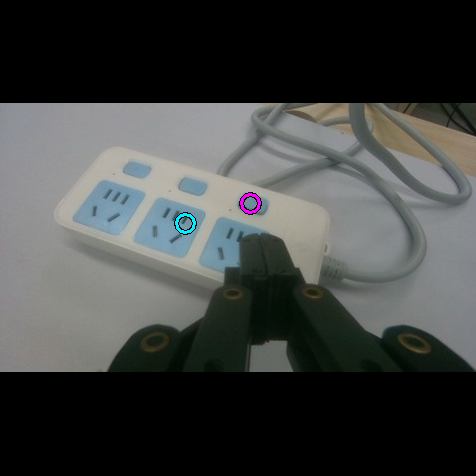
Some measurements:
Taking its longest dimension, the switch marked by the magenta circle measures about 19 mm.
